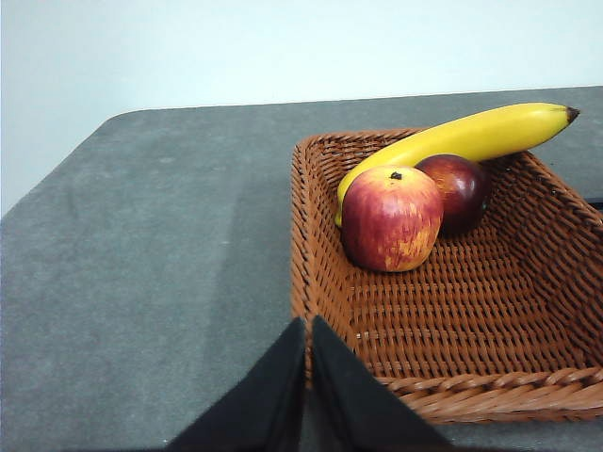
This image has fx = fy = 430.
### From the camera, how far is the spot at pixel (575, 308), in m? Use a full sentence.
From the lens, the spot at pixel (575, 308) is about 0.263 metres away.

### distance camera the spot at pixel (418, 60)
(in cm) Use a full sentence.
In this image, the depth of the spot at pixel (418, 60) is roughly 67.2 centimetres.

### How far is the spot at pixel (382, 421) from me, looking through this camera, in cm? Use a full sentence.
In camera coordinates, the spot at pixel (382, 421) has a depth of 7.2 centimetres.

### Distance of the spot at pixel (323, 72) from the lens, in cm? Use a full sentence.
From where the picture was taken, the spot at pixel (323, 72) is about 67.3 centimetres away.

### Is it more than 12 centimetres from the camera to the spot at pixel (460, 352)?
Yes

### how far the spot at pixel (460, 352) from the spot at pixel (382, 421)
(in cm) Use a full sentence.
Measured in 3D, the distance from the spot at pixel (460, 352) to the spot at pixel (382, 421) is 20.2 centimetres.

